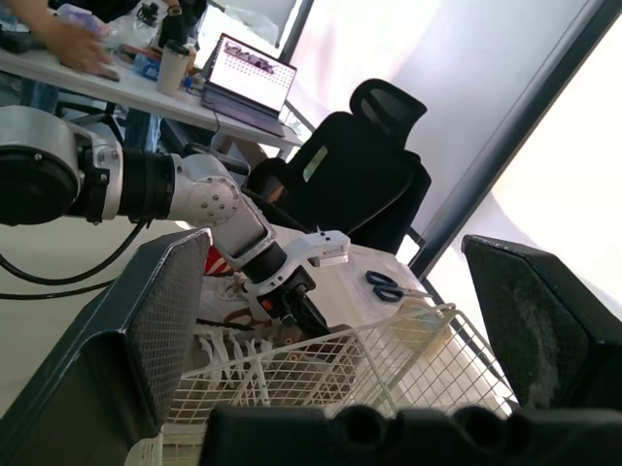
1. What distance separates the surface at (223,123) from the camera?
132.3 cm
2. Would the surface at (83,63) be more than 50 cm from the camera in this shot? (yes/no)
yes
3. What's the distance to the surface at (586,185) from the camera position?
88.6 cm
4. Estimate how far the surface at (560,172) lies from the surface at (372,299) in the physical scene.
61.9 cm
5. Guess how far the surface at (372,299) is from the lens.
70.1 cm
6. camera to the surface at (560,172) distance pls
93.3 cm
